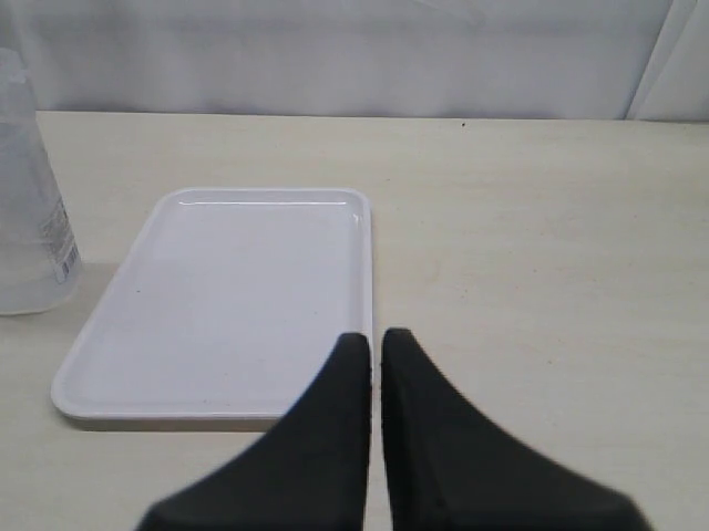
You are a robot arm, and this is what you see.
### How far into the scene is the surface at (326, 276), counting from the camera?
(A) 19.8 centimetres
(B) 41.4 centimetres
B

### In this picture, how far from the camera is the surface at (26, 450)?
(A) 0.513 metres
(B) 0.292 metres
B

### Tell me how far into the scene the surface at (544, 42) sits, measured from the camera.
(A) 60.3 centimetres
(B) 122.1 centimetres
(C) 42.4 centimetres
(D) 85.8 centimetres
A

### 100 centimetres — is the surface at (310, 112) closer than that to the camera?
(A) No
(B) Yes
B

